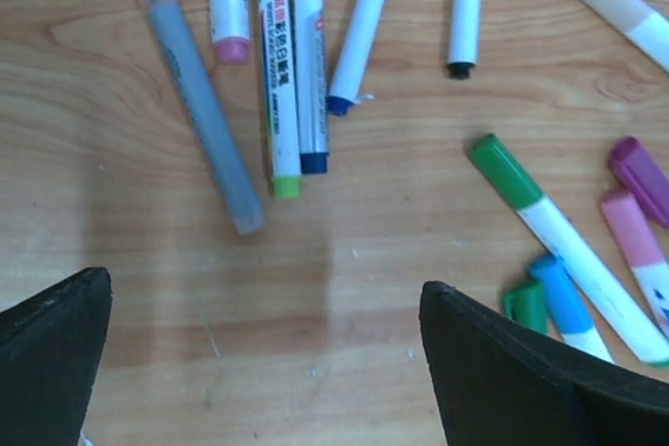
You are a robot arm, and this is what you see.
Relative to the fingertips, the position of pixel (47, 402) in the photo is lower.
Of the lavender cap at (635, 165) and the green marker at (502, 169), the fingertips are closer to the green marker.
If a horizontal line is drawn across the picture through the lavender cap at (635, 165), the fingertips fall below it.
